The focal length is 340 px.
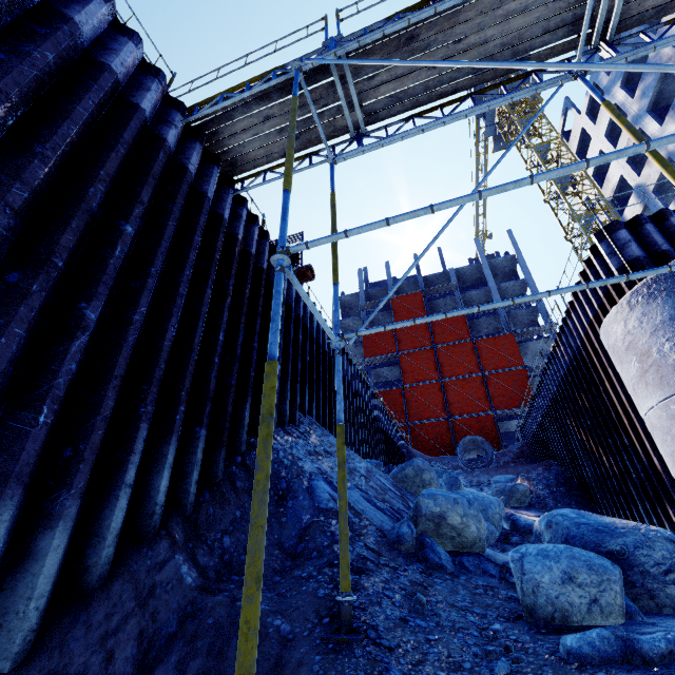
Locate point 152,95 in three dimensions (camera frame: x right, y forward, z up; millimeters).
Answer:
(-2813, 5129, 3678)

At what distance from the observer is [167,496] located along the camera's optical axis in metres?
4.11

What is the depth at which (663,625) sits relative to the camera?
9.67 feet

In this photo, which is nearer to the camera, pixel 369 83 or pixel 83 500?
pixel 83 500

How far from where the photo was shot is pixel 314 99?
5.93m

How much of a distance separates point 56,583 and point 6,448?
4.08 feet

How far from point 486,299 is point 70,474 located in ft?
148

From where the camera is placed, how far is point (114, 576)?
315cm

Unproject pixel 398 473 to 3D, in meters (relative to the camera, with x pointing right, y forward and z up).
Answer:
(1.63, 9.05, -3.63)

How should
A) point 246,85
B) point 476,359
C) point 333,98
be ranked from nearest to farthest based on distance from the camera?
point 246,85 < point 333,98 < point 476,359

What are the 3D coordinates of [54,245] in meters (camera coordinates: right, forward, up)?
(-2.76, 3.29, 0.90)

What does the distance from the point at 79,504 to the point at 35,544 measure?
38 centimetres

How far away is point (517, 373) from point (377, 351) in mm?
14316

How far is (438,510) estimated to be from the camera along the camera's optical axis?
486cm

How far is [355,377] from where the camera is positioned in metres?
14.0

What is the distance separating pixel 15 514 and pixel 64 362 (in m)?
1.26

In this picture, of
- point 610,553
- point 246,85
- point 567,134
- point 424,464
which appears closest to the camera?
point 610,553

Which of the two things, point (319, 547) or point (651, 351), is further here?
point (651, 351)

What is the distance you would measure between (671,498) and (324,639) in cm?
958

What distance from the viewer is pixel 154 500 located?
3.80 m

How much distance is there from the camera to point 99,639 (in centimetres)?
268

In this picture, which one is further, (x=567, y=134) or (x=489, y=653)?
(x=567, y=134)

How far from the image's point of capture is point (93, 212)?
3.80m
